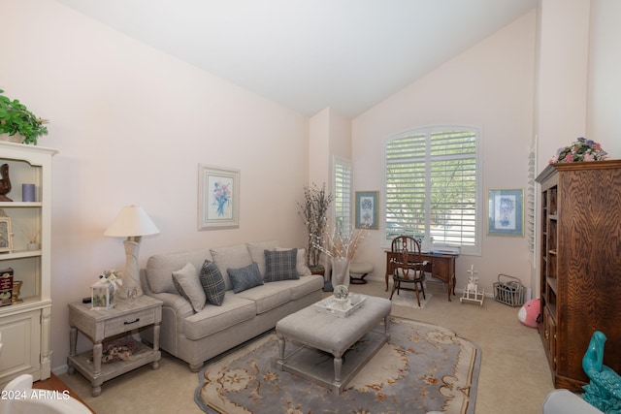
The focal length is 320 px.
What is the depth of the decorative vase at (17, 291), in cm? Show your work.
Edges: (17, 280), (16, 302)
True size: about 16.5 cm
Size in the image = sqrt((17 - 16)^2 + (302 - 280)^2) = 22 px
Distance from the camera = focal length * true size / size in the image = 320 * 16.5 / 22 = 240.0 cm
